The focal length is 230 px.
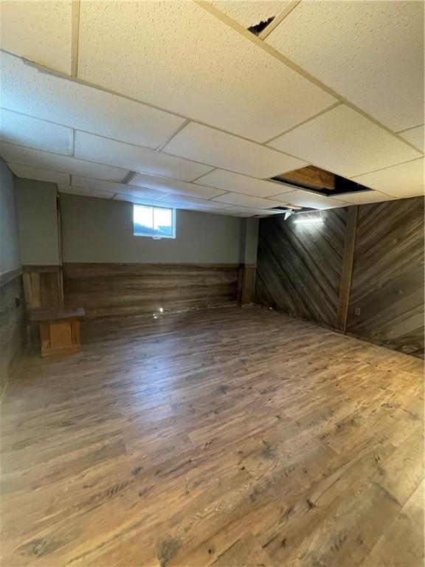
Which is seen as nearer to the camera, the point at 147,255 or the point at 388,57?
the point at 388,57

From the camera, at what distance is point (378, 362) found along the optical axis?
3143 mm

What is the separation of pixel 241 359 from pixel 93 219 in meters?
3.55

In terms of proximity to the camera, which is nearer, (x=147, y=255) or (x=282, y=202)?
(x=282, y=202)

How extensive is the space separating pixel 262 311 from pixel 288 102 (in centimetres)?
462

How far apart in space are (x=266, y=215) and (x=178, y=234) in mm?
2095

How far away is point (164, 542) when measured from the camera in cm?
112

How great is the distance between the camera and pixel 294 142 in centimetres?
172

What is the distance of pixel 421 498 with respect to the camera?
55.0 inches

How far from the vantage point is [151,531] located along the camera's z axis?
116 centimetres

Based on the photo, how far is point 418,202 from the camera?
3.20 meters

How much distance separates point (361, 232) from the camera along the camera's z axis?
3.85 m

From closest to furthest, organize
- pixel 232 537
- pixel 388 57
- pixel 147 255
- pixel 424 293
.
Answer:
pixel 388 57 < pixel 232 537 < pixel 424 293 < pixel 147 255

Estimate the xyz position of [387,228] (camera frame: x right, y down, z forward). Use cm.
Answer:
(271, -85, 354)

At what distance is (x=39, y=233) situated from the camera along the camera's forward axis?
10.7 feet

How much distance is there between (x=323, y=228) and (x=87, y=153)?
4046 millimetres

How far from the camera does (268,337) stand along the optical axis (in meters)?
3.88

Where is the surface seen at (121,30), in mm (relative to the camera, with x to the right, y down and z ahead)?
(-363, -1006, 909)

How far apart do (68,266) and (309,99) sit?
422 centimetres

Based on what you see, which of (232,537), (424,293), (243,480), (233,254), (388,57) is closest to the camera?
(388,57)

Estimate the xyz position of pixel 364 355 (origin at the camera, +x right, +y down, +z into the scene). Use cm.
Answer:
(221, 105, 333)

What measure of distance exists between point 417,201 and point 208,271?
3891 mm
